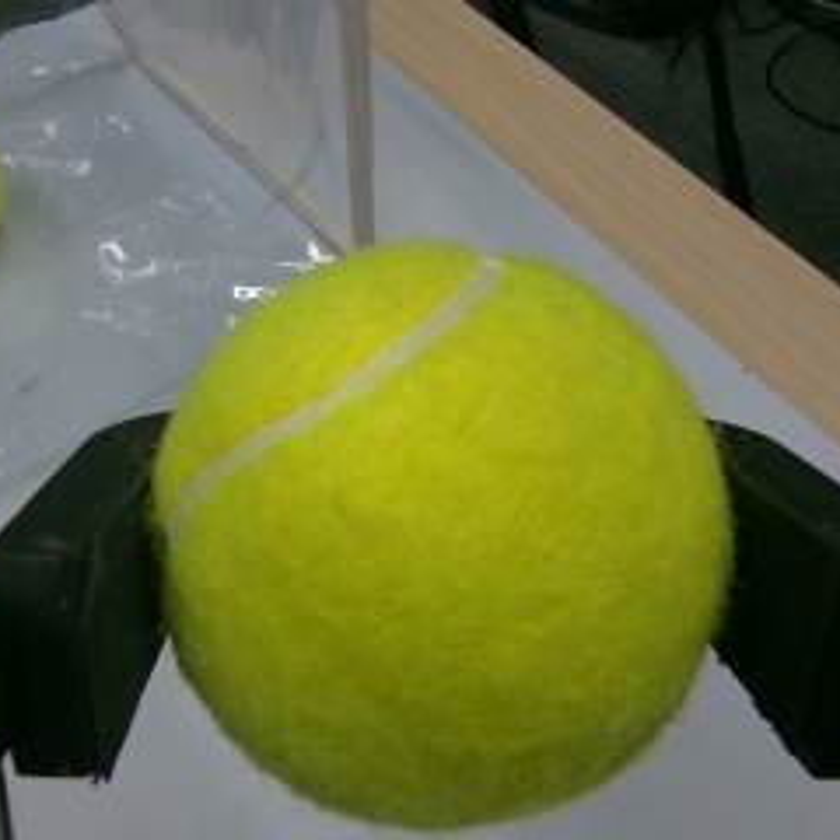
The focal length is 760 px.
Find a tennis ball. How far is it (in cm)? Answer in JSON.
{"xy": [439, 516], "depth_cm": 6.5}
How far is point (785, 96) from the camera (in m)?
1.403
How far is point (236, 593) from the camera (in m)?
0.072
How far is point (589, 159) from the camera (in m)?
0.424
